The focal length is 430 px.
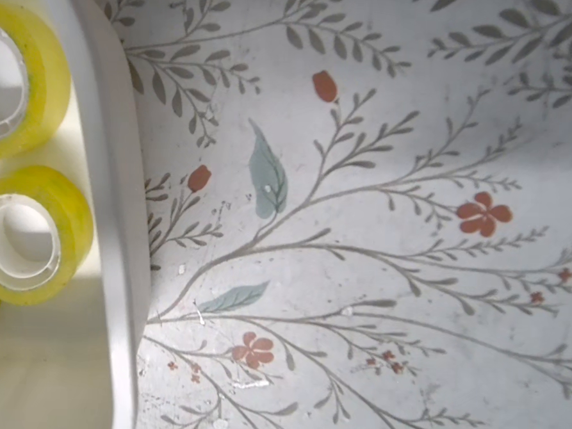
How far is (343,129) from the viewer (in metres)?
0.151

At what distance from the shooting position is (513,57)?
0.484 feet

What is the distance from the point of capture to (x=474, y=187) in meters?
0.159

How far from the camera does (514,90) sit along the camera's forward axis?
0.150 meters

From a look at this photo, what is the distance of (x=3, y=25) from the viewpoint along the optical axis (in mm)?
116

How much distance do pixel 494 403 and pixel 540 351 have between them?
24 mm

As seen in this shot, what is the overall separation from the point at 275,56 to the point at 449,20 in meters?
0.050

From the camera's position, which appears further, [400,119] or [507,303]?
[507,303]

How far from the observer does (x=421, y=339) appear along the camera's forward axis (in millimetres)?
175

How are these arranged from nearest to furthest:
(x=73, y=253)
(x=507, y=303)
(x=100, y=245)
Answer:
(x=100, y=245) → (x=73, y=253) → (x=507, y=303)

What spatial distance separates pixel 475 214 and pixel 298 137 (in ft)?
0.203

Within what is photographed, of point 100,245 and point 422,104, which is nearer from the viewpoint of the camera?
point 100,245

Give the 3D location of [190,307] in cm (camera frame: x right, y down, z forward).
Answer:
(-3.9, 3.5, 16.9)

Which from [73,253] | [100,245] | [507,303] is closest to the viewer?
[100,245]

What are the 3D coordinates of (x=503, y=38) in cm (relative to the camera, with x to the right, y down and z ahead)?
(6.0, -4.8, 14.6)

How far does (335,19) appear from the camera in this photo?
141 mm

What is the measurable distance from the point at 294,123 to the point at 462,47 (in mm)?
52

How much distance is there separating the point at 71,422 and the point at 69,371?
0.090ft

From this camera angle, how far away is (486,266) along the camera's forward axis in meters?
0.167

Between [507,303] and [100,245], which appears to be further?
[507,303]

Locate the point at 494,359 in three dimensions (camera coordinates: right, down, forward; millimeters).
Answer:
(70, 48, 178)

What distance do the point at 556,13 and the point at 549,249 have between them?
0.067 meters

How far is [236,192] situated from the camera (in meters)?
0.156
